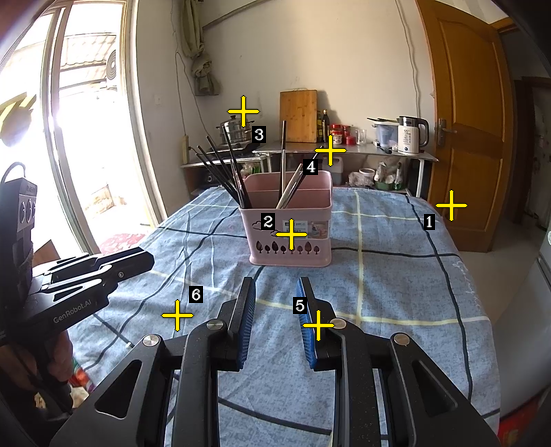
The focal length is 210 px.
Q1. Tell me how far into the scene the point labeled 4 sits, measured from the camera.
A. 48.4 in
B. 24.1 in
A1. A

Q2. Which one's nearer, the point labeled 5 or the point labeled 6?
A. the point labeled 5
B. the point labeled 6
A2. A

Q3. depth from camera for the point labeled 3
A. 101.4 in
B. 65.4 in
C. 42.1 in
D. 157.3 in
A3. B

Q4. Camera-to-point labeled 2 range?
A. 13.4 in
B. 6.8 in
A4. A

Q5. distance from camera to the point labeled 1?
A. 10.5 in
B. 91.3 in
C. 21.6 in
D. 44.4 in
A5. D

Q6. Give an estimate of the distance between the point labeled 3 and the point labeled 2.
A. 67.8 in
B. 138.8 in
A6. A

